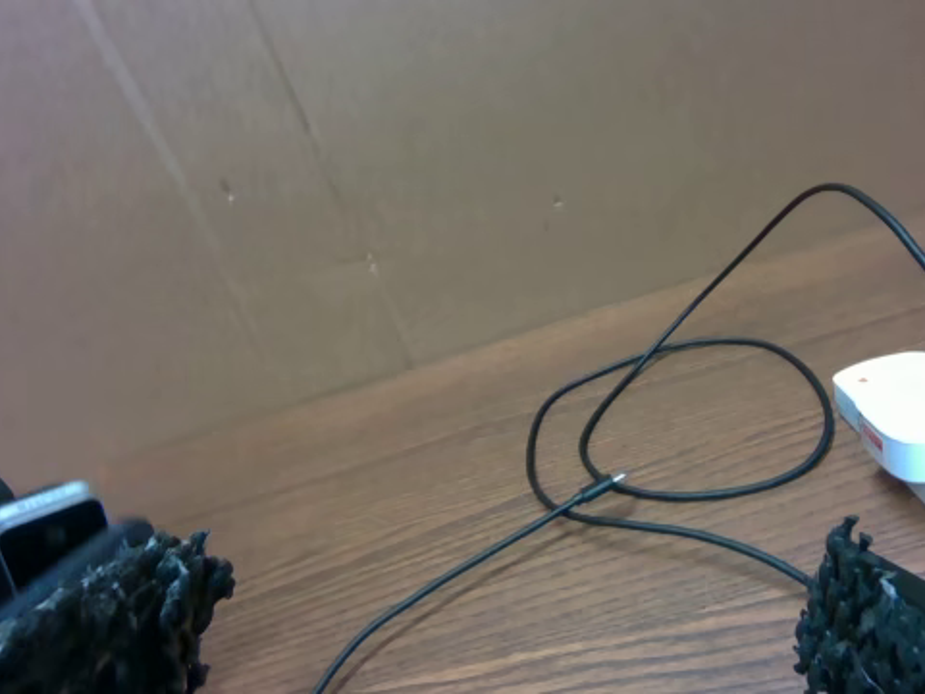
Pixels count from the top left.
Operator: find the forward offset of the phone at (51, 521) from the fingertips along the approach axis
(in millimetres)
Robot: Around 152 millimetres
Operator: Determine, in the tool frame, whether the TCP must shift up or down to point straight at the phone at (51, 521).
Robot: Down
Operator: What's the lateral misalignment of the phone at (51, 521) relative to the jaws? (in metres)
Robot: 0.214 metres left
